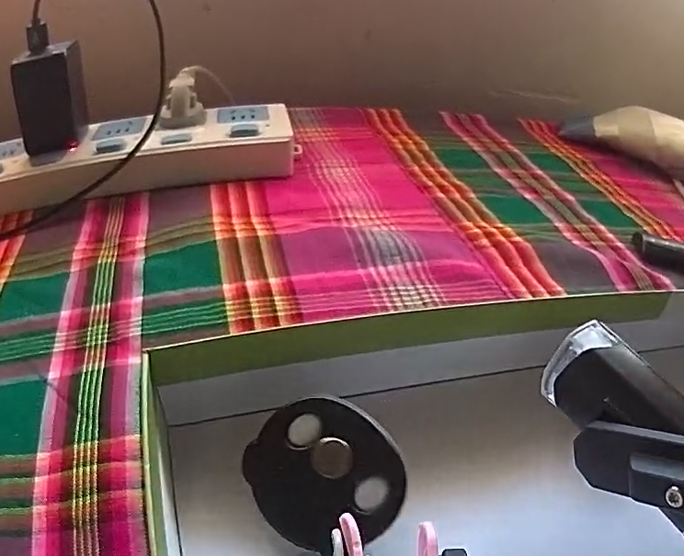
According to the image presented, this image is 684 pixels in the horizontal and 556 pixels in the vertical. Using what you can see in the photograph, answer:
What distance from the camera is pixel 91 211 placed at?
308mm

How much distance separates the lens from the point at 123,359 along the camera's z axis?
8.14 inches

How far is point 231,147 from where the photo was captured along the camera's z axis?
1.072 ft

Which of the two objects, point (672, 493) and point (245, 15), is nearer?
point (672, 493)

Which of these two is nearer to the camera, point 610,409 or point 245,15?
point 610,409

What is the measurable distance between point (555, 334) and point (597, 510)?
0.069m

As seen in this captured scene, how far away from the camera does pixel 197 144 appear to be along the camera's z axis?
324mm

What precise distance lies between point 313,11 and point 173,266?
0.326 meters

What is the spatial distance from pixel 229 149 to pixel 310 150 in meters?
0.074

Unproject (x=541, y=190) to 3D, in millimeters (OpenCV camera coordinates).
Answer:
(132, -64, 366)

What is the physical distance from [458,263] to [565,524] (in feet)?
0.472

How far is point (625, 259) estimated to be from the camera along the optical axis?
301 millimetres

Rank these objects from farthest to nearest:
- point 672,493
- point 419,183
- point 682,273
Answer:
point 419,183
point 682,273
point 672,493

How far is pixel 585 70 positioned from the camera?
53.4cm

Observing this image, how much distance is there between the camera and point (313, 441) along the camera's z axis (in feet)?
0.489

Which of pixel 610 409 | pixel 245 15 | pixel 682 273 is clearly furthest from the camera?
pixel 245 15

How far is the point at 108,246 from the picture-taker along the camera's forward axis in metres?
0.278

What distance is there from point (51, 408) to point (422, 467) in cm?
13.5

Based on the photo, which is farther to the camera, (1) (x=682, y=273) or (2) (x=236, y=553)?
(1) (x=682, y=273)

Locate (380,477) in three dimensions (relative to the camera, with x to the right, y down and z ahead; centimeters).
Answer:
(1.0, 5.3, 14.5)

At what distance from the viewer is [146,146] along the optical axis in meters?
0.322

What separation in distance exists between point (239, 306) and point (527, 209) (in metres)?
0.195

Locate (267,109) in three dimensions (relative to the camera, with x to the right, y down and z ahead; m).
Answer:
(-0.051, -0.117, 0.375)
